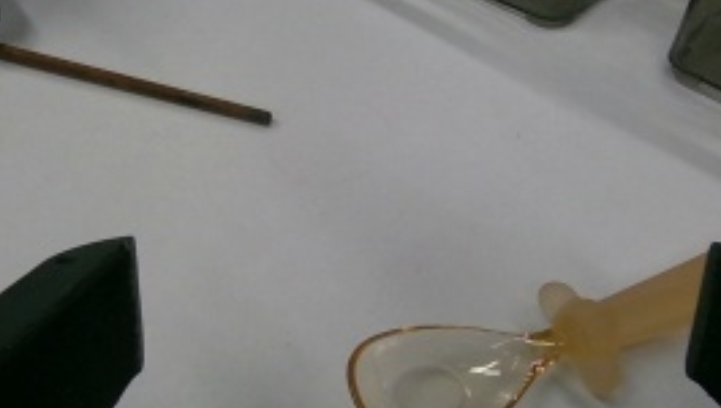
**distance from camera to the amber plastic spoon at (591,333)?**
approx. 130 mm

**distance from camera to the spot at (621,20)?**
approx. 217 mm

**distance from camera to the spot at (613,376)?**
approx. 128 mm

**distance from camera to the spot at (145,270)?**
approx. 161 mm

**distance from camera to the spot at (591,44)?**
approx. 210 mm

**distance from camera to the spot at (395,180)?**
approx. 175 mm

